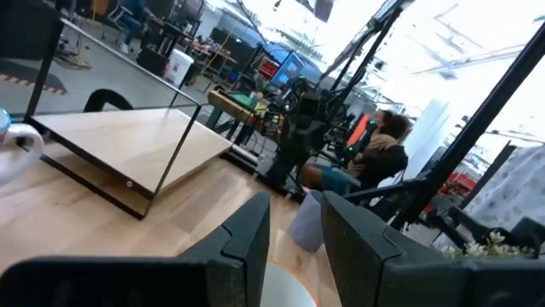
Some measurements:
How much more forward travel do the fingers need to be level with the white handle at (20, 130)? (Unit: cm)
~13.9 centimetres
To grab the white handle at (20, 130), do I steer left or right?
left
